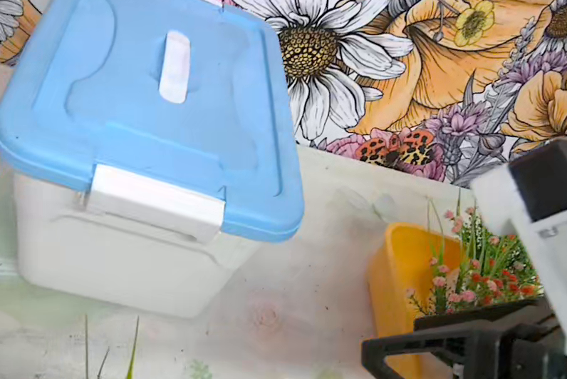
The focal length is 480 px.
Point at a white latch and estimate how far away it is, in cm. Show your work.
Position in the image: (125, 194)
Edge pixels: (91, 186), (221, 222)
Size in the image = √((221 - 91)² + (222 - 186)²) = 135 px
Actual size ≈ 9.1 cm
Depth = focal length × actual size / size in the image = 480 × 9.1 / 135 = 32.4 cm
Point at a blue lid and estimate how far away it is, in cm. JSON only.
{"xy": [82, 110], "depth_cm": 35.2}
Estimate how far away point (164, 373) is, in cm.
44.4
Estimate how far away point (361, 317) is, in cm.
58.9
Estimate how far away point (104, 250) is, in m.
0.404
